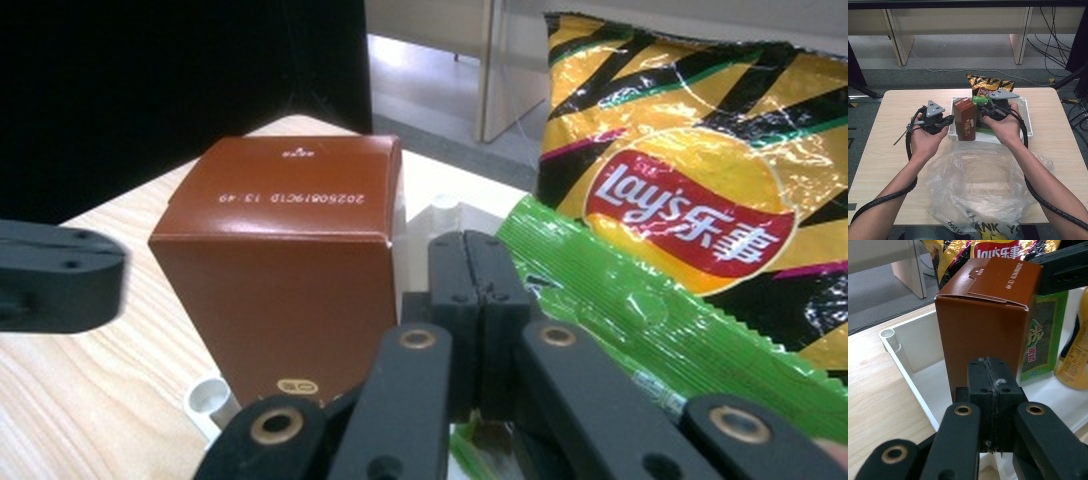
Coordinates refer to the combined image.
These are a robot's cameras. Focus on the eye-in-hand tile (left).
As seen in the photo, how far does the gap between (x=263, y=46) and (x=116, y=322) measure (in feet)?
3.85

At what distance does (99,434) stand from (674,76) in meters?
0.34

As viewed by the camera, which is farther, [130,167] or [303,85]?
[303,85]

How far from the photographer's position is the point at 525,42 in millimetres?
1506

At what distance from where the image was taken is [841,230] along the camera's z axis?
0.12 metres

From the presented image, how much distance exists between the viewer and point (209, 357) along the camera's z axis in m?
0.29

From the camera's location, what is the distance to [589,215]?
0.529 feet

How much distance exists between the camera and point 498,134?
6.051ft

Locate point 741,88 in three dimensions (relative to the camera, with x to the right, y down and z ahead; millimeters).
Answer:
(98, -47, 133)

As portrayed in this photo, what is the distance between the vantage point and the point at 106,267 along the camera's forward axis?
4.31 inches

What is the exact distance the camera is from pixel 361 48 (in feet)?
4.34

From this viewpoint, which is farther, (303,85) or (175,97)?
(303,85)

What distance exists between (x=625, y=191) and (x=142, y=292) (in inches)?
13.73

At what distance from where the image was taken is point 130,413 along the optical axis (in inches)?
10.31

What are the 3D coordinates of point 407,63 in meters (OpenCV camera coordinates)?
(-0.100, -1.045, 2.549)

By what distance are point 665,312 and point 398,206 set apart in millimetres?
84
